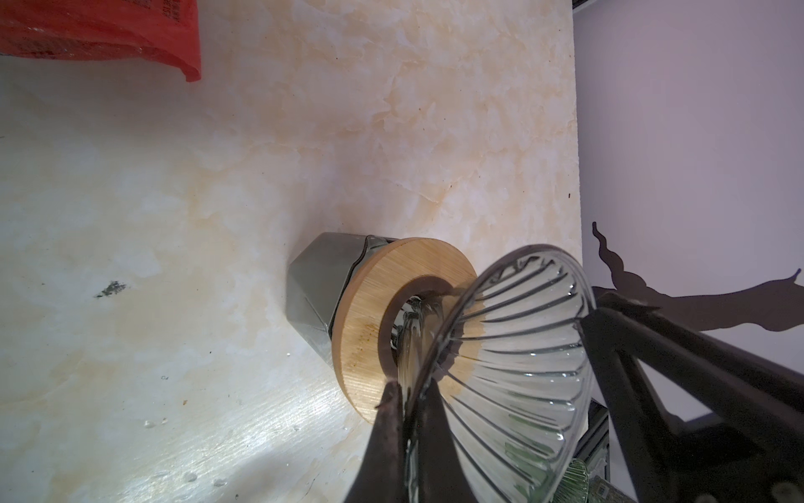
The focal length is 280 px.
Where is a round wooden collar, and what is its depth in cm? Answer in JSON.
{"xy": [420, 264], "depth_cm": 15.4}
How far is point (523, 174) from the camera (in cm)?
38.2
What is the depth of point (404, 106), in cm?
27.1
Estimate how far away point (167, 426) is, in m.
0.179
